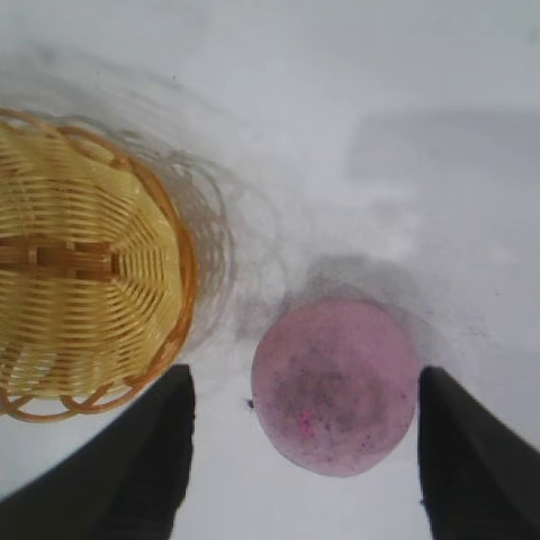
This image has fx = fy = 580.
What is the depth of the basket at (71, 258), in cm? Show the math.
True size: about 11.3 cm
Edge pixels: (71, 126), (71, 415)
Size in the image = 415 - 126 = 289 px
Distance from the camera = focal length * true size / size in the image = 580 * 11.3 / 289 = 22.7 cm
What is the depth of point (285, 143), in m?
0.237
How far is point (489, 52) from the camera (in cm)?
21.6
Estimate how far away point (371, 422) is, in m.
0.187
